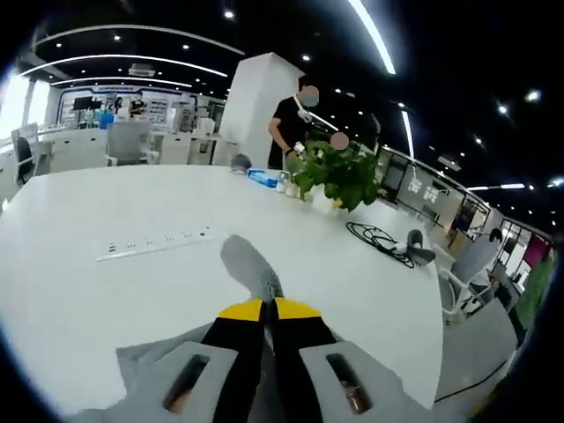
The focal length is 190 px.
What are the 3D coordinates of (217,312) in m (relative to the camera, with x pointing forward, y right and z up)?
(0.230, -0.083, -0.140)

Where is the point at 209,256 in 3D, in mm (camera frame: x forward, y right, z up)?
(335, -127, -80)

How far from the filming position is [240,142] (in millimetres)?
3117

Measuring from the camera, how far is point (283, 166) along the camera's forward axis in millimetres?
1530

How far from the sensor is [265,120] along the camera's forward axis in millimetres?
3115

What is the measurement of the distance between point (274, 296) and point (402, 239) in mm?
920

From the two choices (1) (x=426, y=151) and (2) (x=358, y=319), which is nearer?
(2) (x=358, y=319)

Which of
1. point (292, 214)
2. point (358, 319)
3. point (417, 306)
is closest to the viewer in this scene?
point (358, 319)

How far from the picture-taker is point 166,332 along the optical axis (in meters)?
0.169

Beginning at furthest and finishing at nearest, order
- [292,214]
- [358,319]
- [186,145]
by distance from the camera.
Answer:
[186,145], [292,214], [358,319]

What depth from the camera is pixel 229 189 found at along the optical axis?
0.706 meters

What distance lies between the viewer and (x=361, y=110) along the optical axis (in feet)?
13.399

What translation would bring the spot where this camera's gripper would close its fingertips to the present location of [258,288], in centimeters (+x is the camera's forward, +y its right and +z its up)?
(0.4, -1.0, -0.4)

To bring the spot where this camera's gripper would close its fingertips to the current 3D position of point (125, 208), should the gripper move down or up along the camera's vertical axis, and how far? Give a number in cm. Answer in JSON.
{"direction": "up", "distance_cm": 6.5}

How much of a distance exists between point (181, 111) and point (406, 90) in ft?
13.820

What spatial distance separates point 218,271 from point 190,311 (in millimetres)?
98

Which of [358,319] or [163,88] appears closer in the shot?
[358,319]

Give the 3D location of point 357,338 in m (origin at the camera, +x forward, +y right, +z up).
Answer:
(0.234, 0.135, -0.205)

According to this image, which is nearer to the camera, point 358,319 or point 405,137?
point 358,319

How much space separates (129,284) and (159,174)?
573mm

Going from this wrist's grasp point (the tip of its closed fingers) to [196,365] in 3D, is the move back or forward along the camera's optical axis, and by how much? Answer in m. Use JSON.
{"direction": "back", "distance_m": 0.079}

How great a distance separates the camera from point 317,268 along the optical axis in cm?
39.9

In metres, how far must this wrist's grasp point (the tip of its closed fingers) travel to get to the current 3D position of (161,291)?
0.205

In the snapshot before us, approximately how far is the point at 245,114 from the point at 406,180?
4868 millimetres

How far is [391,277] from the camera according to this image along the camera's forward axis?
1.428ft

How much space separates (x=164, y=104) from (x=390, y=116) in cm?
676.8

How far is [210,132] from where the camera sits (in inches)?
111.16
